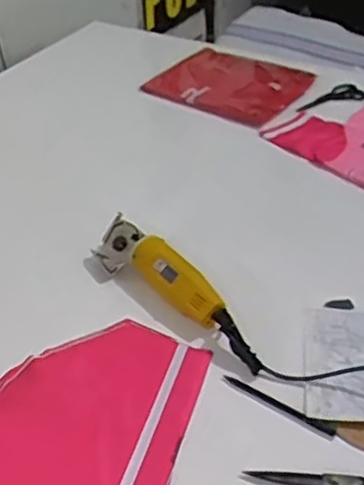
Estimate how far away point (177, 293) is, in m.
0.922
